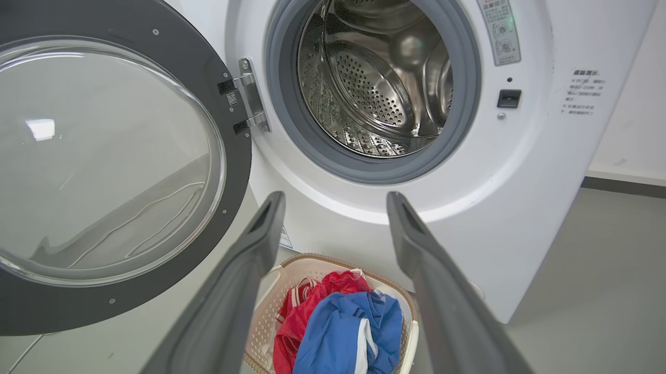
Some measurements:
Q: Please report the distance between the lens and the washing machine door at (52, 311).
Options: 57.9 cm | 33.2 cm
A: 33.2 cm
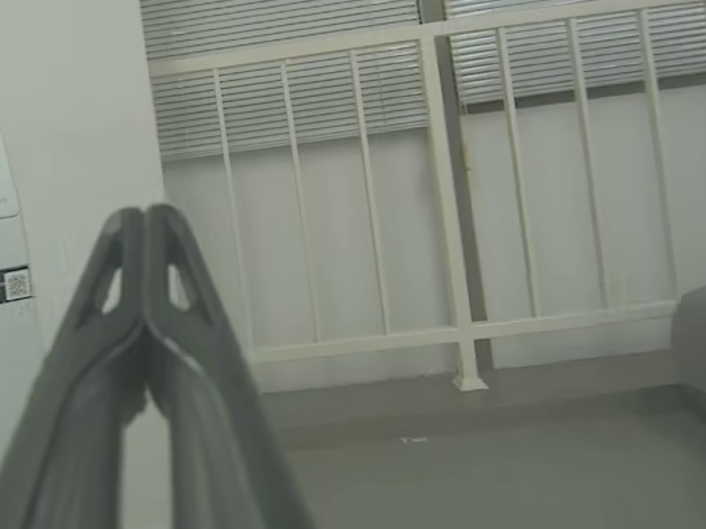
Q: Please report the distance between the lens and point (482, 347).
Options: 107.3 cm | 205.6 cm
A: 205.6 cm
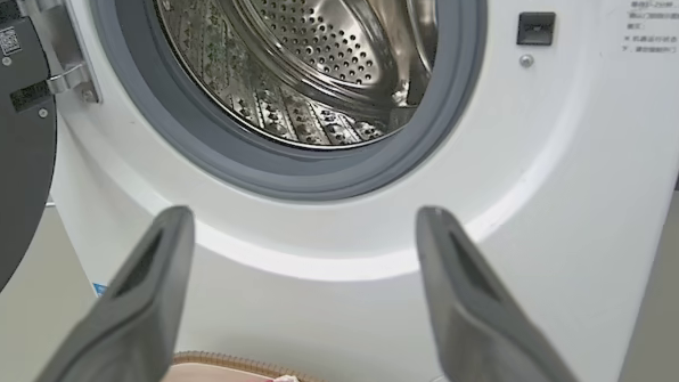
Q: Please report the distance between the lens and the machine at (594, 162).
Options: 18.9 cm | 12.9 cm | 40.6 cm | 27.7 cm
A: 40.6 cm
